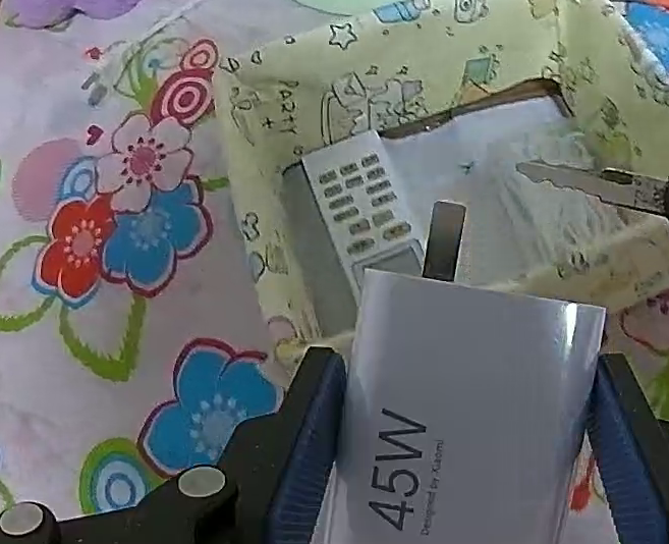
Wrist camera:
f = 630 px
### what is distance of the white remote control near x=369, y=210 to the camera
Roughly is fine.
31 cm

### what's the real distance the spot at x=334, y=64 to the white remote control near x=369, y=210
Roughly is fine.
7 cm

### Who's farther from the camera here, the spot at x=80, y=52 or the yellow fabric box near x=292, y=144?
the spot at x=80, y=52

### Need depth of the floral counter near x=68, y=378 from the camera. Roughly is fine.
33 cm

### What distance separates the spot at x=514, y=80 from the camera? Roughly is fine.
34 cm

### which is deeper the spot at x=369, y=44 or the spot at x=202, y=220
the spot at x=202, y=220

